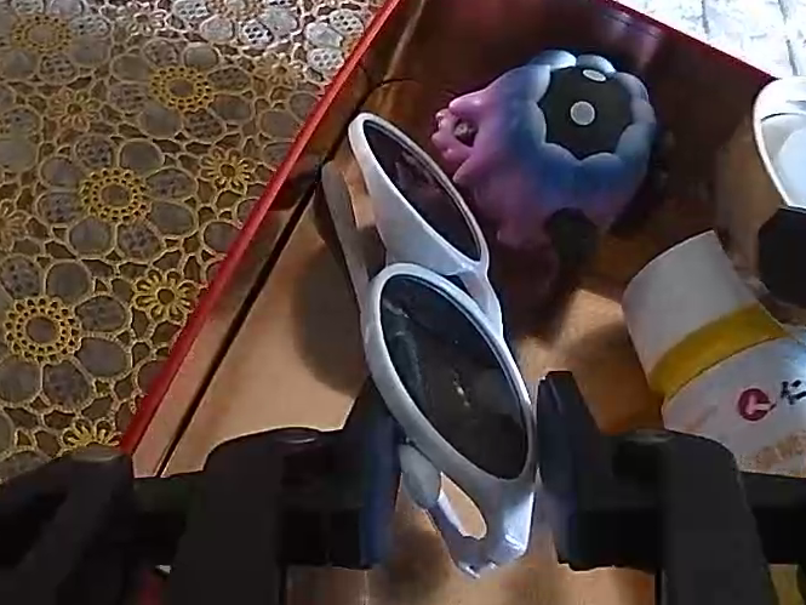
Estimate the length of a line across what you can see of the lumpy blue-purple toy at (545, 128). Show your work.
True span ≈ 4.3 cm
Endpoints: (513, 69), (598, 226)
Span in pixels = √((598 − 513)² + (226 − 69)²) = 179 px
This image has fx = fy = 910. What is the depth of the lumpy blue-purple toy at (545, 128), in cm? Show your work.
Depth = focal length × true span ÷ span in pixels = 910 × 4.3 ÷ 179 = 21.9 cm
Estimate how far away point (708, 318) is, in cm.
19.3
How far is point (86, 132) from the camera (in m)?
0.24
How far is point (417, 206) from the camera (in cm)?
17.0
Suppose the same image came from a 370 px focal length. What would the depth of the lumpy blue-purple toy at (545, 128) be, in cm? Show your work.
Depth = focal length × true span ÷ span in pixels = 370 × 4.3 ÷ 179 = 8.9 cm
